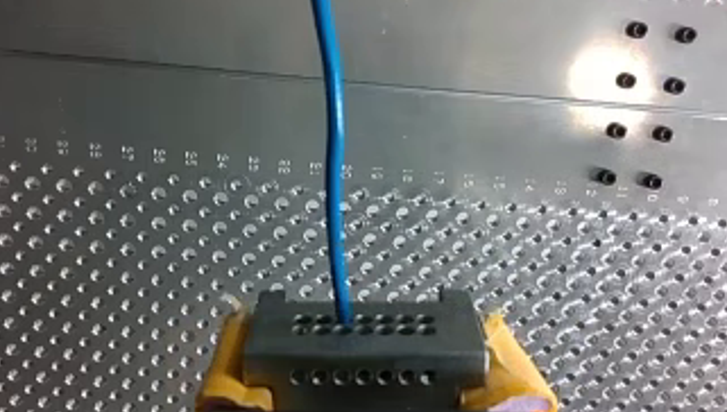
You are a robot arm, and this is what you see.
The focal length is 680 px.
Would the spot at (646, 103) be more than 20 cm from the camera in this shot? Yes
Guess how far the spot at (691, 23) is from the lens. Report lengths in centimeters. Around 42.2 cm
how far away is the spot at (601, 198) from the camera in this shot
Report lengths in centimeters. Around 44.9 cm
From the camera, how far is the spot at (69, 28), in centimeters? Around 41.4 cm
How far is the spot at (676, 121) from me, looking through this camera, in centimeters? Around 43.7 cm
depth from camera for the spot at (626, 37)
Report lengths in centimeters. Around 42.3 cm
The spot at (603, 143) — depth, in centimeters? Around 44.0 cm
